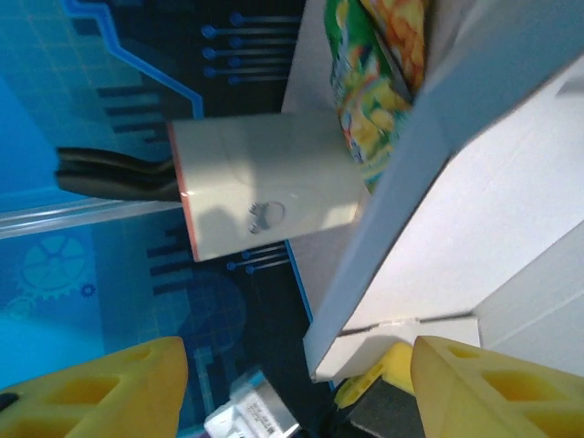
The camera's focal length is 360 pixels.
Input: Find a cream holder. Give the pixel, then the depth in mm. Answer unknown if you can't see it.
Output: (265, 187), 365 millimetres
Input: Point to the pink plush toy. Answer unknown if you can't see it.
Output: unknown
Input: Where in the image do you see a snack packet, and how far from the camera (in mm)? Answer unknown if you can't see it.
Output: (370, 100), 295 millimetres
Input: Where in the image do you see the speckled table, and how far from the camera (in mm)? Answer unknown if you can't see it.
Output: unknown
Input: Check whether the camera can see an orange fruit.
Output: no
